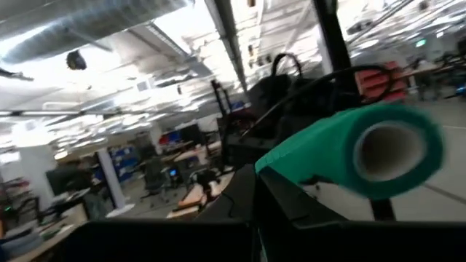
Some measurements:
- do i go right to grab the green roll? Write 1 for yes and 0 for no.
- 1
